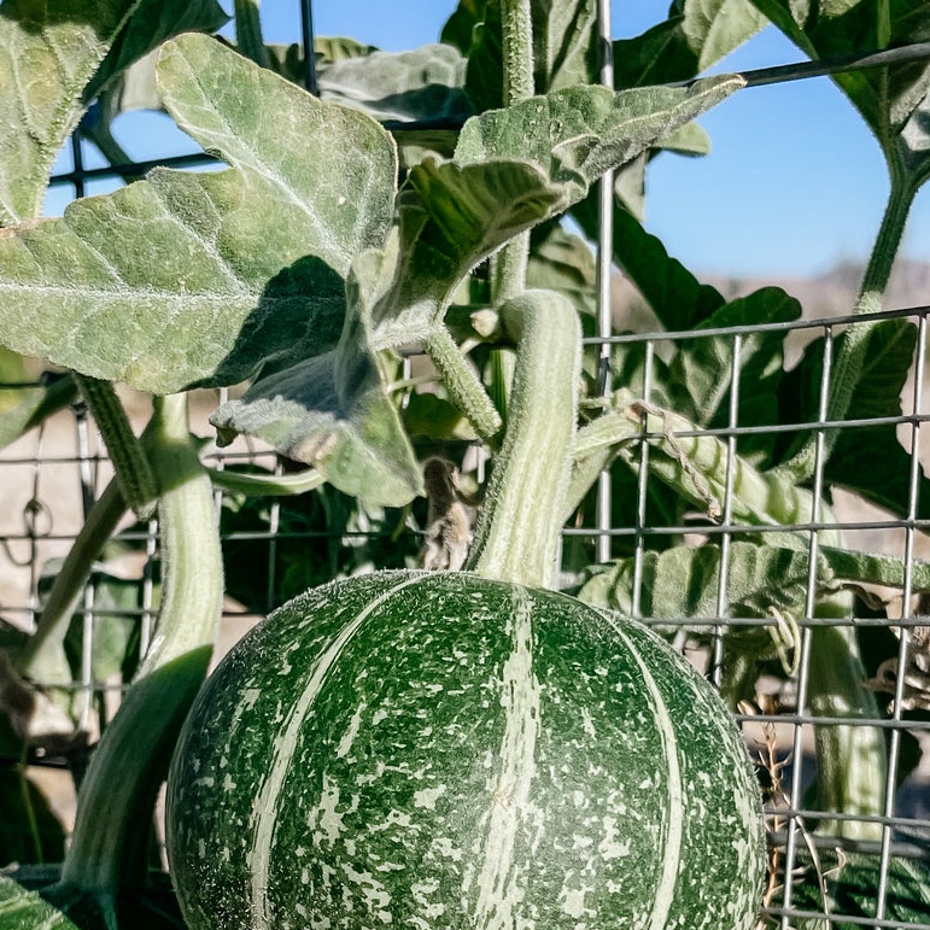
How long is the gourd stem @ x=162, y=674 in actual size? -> 13.4 cm
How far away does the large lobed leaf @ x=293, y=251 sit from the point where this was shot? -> 58.4 cm
